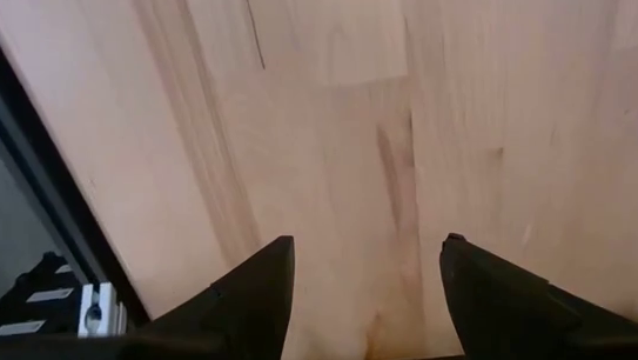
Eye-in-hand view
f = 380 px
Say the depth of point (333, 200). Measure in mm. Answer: Roughly 213mm.
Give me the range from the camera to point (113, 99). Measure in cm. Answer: Roughly 19.3cm.
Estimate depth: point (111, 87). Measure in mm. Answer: Roughly 190mm.
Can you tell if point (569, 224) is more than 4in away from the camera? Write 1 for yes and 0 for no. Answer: 1
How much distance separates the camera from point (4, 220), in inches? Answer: Roughly 36.8in.
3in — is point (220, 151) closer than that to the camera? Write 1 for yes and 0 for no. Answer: 0
